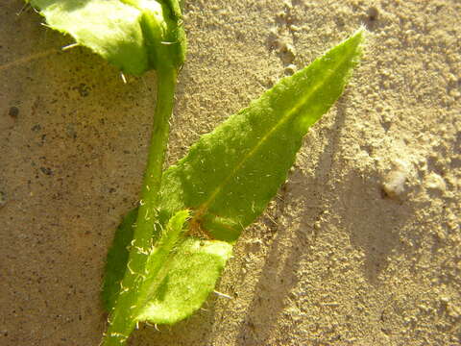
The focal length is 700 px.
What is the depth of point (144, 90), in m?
0.076
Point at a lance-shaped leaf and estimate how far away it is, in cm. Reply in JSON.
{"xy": [235, 180], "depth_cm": 7.2}
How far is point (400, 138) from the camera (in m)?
0.080
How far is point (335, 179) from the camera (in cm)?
7.8
